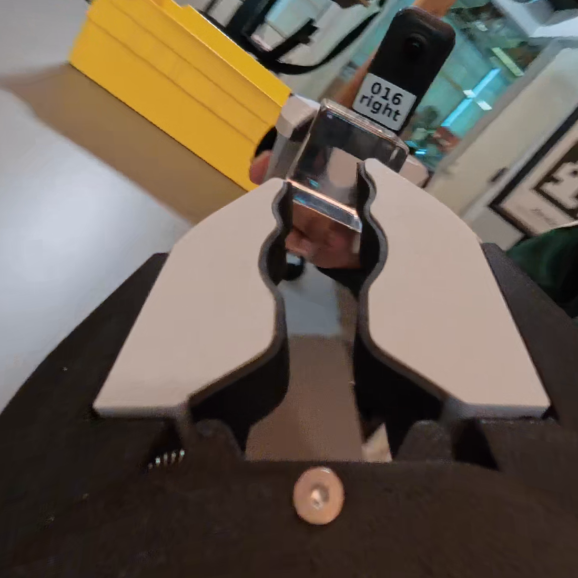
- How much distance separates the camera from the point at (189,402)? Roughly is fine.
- 0.07 metres
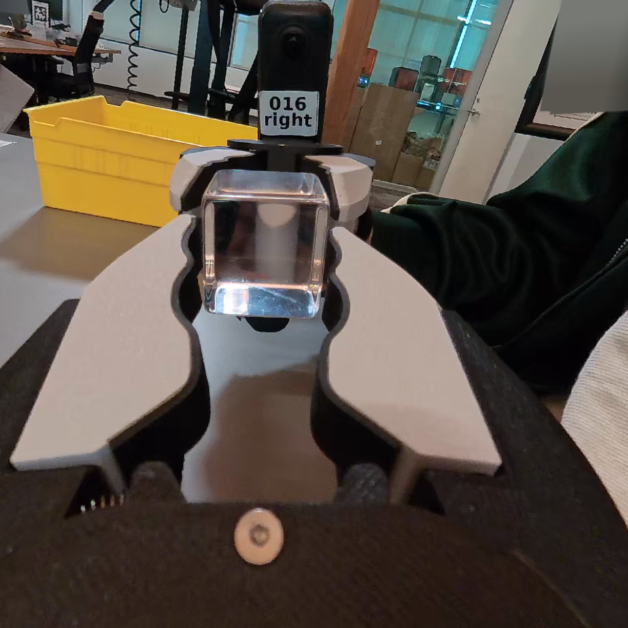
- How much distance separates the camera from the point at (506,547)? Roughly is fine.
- 0.06 metres
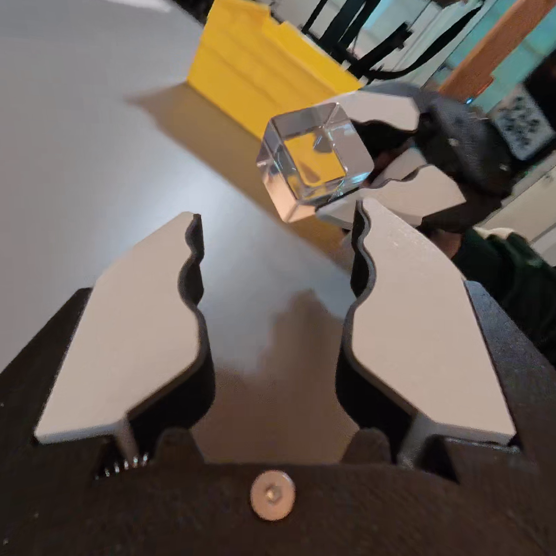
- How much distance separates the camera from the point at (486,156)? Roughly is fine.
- 0.23 metres
